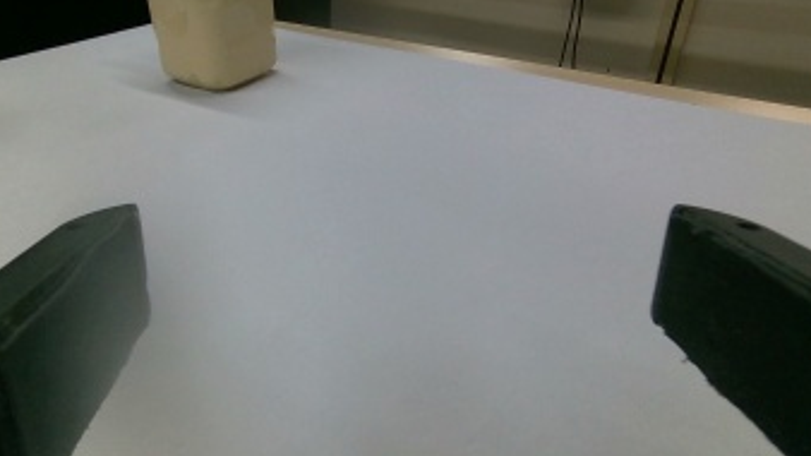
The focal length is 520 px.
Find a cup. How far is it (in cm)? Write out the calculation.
Position in the image: (209, 10)
Edge pixels: (153, 20), (272, 10)
Size in pixels = √((272 − 153)² + (20 − 10)²) = 119 px
True size ≈ 9.6 cm
Depth = focal length × true size ÷ size in pixels = 520 × 9.6 ÷ 119 = 41.9 cm
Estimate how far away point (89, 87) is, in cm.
45.0
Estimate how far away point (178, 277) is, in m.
0.231
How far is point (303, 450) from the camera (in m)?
0.159
